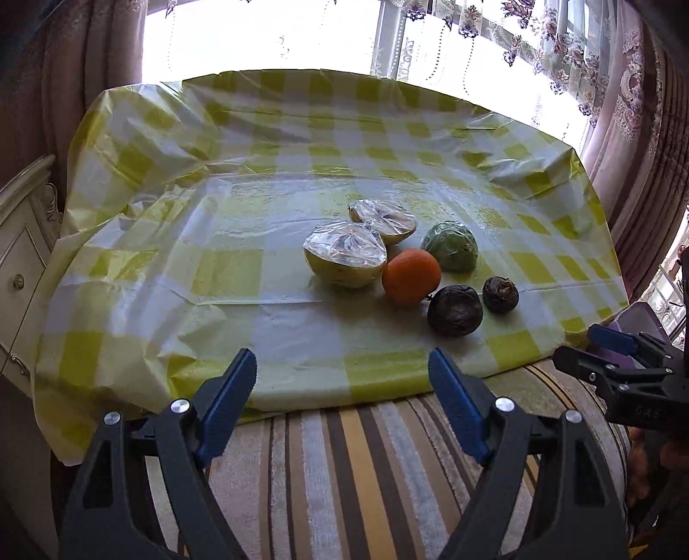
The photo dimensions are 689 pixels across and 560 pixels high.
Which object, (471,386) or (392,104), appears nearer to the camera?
(471,386)

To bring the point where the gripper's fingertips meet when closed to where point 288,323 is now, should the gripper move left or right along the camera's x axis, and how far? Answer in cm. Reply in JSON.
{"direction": "left", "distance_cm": 3.7}

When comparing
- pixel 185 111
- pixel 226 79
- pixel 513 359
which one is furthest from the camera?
pixel 226 79

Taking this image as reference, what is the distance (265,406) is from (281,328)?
56 mm

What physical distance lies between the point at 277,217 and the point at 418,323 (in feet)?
0.58

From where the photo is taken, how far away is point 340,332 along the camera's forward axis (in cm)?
17.7

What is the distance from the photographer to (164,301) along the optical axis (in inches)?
6.05

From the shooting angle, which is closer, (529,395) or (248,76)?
(529,395)

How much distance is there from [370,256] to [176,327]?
0.474 feet

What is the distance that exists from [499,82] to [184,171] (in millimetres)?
899

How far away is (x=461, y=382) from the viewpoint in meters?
0.08

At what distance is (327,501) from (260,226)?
240 mm

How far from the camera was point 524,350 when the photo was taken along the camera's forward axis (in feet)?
0.59

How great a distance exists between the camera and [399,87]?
20.33 inches

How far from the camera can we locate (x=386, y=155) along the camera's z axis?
47.2 centimetres

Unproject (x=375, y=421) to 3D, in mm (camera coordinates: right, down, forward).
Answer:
(18, 78, 135)

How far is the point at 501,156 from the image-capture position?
0.48m

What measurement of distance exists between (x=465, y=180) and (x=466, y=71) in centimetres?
43.3

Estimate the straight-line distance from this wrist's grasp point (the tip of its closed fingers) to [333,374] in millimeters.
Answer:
33

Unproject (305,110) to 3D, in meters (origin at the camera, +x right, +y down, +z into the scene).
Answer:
(-0.083, -0.380, 0.490)

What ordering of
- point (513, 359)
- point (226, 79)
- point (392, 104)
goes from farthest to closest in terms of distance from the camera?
1. point (392, 104)
2. point (226, 79)
3. point (513, 359)

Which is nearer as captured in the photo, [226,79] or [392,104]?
[226,79]

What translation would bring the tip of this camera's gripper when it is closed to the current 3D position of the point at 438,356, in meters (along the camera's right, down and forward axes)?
(0.040, -0.005, -0.028)

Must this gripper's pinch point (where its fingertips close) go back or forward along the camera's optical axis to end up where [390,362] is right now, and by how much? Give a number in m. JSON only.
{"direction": "forward", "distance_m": 0.035}

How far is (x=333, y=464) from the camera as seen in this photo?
0.11 m

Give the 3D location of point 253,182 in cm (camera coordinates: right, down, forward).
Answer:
(-12.1, -13.8, 32.7)

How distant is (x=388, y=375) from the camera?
158 millimetres
